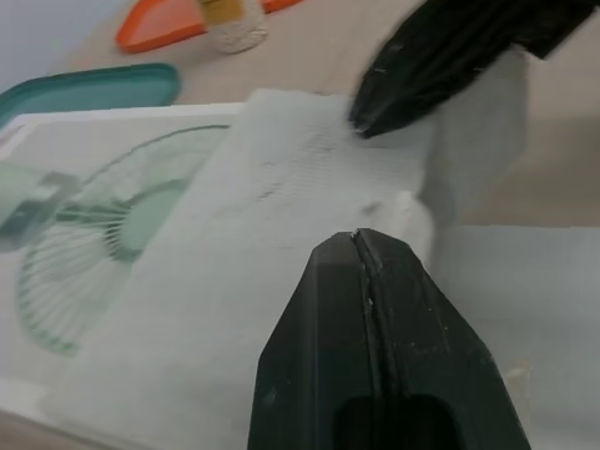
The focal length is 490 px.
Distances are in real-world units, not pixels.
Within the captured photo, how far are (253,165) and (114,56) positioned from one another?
454 millimetres

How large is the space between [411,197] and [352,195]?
2.0 centimetres

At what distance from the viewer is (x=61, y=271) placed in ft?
0.62

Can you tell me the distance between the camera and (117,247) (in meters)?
0.19

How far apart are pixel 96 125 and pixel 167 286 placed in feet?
0.45

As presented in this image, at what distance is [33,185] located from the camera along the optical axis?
238 mm

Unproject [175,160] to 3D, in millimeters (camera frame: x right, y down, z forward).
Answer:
(-53, -28, 215)

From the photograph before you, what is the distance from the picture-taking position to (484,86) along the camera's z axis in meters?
0.18

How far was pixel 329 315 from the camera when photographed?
6.7 cm

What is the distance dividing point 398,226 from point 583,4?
0.10 meters

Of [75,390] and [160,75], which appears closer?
[75,390]

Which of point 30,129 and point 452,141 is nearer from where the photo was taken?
point 452,141

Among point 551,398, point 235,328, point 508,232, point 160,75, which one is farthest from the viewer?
point 160,75

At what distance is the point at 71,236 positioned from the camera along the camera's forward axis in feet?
0.66

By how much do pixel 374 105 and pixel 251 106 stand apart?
0.221ft

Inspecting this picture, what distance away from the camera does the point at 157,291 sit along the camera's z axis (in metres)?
0.16

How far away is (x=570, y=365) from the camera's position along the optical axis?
0.19 m

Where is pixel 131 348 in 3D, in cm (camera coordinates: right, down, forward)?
(-4.9, 3.6, 14.6)

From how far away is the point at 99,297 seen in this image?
0.17 m

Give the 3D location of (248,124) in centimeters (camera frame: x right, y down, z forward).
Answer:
(-2.2, -4.3, 21.1)

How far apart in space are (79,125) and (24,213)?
65mm

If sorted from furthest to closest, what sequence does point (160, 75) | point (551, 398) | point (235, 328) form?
point (160, 75) > point (551, 398) > point (235, 328)

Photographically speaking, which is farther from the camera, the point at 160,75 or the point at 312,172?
the point at 160,75
